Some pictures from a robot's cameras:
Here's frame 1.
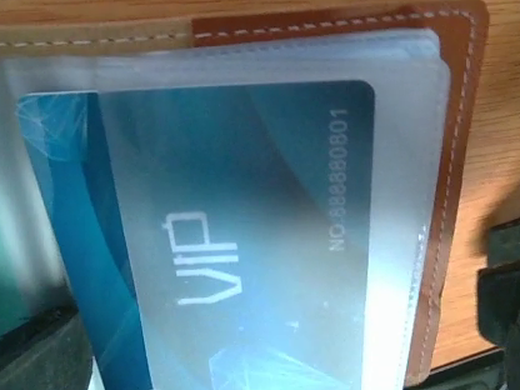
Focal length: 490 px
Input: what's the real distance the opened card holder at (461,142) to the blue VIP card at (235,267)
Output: Approx. 5.8 centimeters.
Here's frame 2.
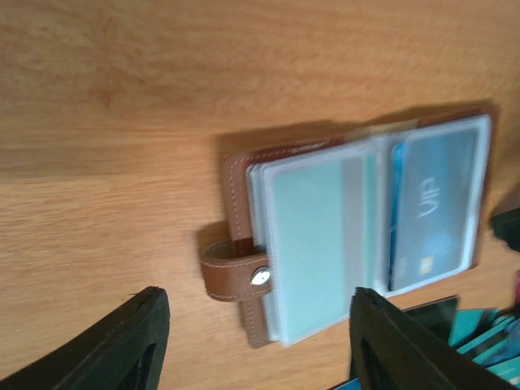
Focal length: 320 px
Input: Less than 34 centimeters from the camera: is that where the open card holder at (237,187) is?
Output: Yep.
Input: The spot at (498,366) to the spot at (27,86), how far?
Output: Approx. 34.8 centimeters.
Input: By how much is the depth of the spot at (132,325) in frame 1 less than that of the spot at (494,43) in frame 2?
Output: 6.6 centimeters.
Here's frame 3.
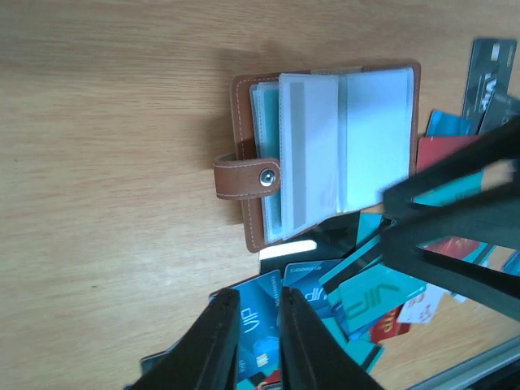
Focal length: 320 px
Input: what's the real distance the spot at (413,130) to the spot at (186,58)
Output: Approx. 17.1 centimeters.
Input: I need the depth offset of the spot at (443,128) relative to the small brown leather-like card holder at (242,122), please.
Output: Approx. 9.1 centimeters.
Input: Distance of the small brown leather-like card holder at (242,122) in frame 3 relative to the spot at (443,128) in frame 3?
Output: Approx. 18.6 centimeters.
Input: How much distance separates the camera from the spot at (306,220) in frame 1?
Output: Approx. 8.8 centimeters.
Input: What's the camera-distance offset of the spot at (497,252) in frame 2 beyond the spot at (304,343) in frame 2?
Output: Approx. 3.1 centimeters.
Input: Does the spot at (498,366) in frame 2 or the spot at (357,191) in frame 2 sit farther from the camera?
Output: The spot at (498,366) in frame 2.
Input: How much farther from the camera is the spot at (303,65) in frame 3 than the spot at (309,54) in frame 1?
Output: 12.2 centimeters.
